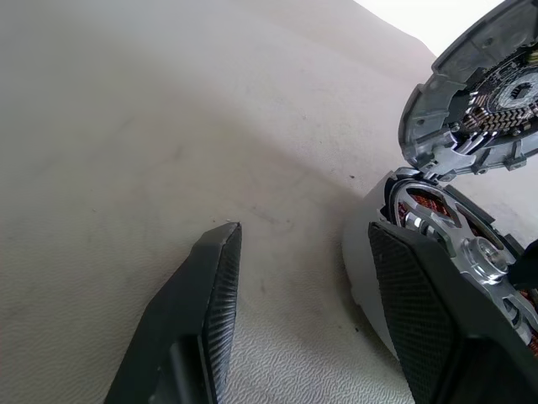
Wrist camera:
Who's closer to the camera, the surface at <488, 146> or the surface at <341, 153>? surface at <488, 146>
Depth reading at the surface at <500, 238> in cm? 16.4
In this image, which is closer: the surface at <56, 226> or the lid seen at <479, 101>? surface at <56, 226>
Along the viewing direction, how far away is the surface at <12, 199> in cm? 9.3
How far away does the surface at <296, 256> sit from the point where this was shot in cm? 12.5
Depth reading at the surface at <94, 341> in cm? 8.0
